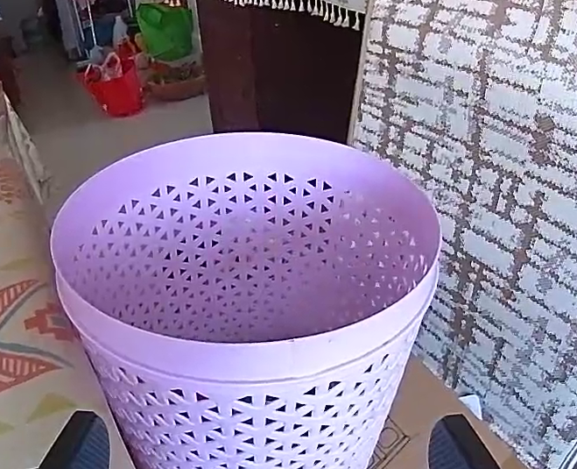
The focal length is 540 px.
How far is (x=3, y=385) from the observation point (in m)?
0.215

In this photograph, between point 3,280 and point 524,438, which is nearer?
point 3,280

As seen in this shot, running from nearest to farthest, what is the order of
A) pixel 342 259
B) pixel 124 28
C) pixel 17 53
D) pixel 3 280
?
pixel 3 280 < pixel 342 259 < pixel 124 28 < pixel 17 53

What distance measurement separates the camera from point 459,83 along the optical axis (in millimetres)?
492

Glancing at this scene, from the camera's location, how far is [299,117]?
1.684m

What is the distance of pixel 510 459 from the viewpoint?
429mm

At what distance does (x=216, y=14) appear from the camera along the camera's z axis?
1576 millimetres

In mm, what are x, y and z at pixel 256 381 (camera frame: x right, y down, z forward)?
(-13, 58, 208)

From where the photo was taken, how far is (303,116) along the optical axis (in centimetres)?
169.3

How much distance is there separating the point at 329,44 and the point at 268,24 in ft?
0.761

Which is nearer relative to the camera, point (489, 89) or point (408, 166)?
point (489, 89)

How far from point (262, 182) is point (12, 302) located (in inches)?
7.66

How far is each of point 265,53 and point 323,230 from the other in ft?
4.054

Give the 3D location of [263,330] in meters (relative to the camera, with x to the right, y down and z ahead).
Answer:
(-0.021, 0.080, 0.443)

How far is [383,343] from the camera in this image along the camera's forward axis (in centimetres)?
22.3

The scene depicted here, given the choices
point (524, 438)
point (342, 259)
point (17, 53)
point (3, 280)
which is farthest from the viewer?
point (17, 53)

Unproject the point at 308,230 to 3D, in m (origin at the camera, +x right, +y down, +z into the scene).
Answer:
(0.015, -0.003, 0.396)

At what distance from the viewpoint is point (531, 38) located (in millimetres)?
420

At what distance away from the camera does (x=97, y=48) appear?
11.956 ft

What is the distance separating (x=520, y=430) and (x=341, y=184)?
341 millimetres

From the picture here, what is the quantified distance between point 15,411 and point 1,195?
0.232 metres

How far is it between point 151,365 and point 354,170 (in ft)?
0.658

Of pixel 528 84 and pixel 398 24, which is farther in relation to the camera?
pixel 398 24
